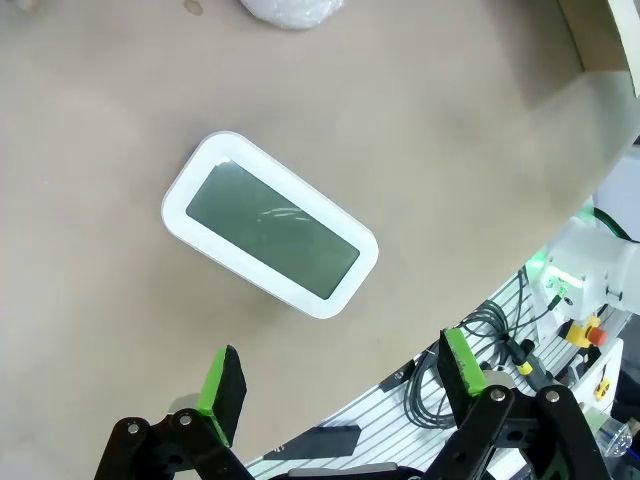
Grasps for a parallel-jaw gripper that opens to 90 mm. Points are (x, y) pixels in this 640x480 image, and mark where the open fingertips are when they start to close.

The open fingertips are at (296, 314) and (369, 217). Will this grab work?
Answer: No

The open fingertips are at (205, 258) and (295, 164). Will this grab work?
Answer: Yes

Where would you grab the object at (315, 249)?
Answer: [[232, 276], [306, 169]]

